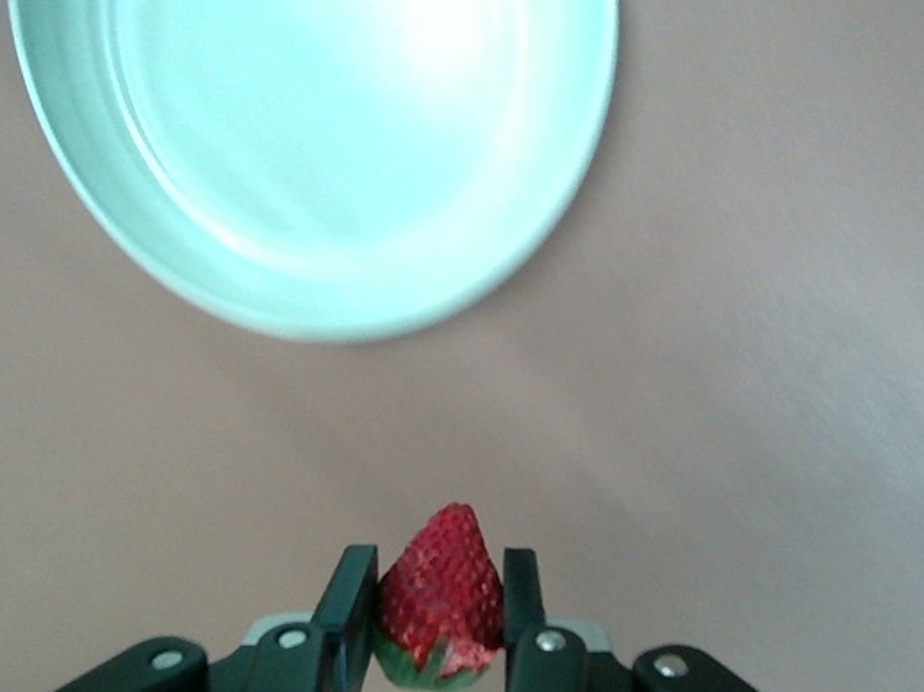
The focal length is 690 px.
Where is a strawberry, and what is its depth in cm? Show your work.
Pixel: (437, 628)
Endpoints: (438, 512), (438, 689)
Size in pixels = 689 - 512 = 177 px
Physical size ~ 3.8 cm
Distance from the camera = focal length * physical size / size in pixels = 690 * 3.8 / 177 = 14.8 cm
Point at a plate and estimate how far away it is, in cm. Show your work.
Pixel: (330, 120)
Endpoints: (43, 128), (600, 128)
Size in pixels = 600 - 43 = 557 px
Physical size ~ 18.8 cm
Distance from the camera = focal length * physical size / size in pixels = 690 * 18.8 / 557 = 23.3 cm
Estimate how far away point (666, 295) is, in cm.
25.0
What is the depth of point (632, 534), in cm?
28.4
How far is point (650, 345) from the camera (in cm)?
25.7
